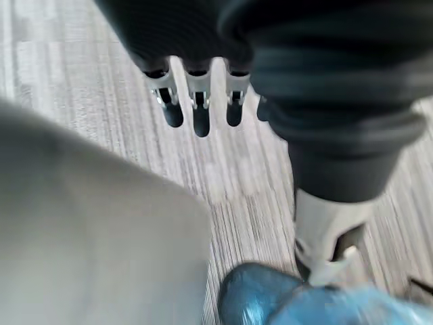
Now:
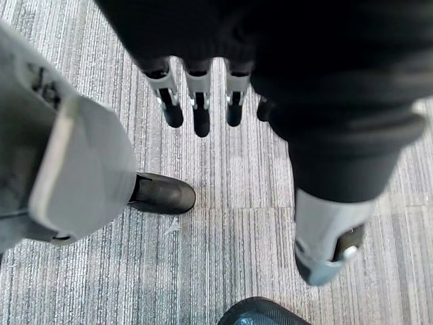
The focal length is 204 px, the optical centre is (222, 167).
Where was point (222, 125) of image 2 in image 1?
[194, 142]
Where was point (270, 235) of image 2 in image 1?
[245, 218]
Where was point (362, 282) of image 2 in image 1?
hidden
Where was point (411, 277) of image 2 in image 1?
hidden
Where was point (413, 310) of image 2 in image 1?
[369, 254]
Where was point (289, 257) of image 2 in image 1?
[262, 231]
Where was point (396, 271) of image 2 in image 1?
hidden
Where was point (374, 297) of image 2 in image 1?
hidden
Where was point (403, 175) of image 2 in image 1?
hidden
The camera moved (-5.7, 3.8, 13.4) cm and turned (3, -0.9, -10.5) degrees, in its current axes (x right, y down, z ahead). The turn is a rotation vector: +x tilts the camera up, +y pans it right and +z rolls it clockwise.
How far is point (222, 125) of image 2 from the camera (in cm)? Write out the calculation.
Match in image 1: (194, 142)
Lens distortion: small
Without the rotation = (194, 142) rotated by (-3, 0.9, 10.5) degrees = (201, 148)
Parallax in y = 148 - 125 = 23 px
Pixels from centre = 148 - 167 = -19 px
Depth = (focal length * move down - pixels from centre * move ahead) / parallax = (204 * 3.8 - (-19) * 13.4) / 23 = (775.2 - (-254.6)) / 23 = 1029.8 / 23 = 44.8 cm
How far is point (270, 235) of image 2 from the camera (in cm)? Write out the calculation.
Match in image 1: (245, 218)
Lens distortion: small
Without the rotation = (245, 218) rotated by (-3, 0.9, 10.5) degrees = (238, 233)
Parallax in x = 238 - 270 = -32 px
Pixels from centre = 238 - 222 = 16 px
Depth = (focal length * move right - pixels from centre * move ahead) / parallax = (204 * (-5.7) - 16 * 13.4) / (-32) = (-1162.8 - 214.4) / (-32) = -1377.2 / (-32) = 43.0 cm
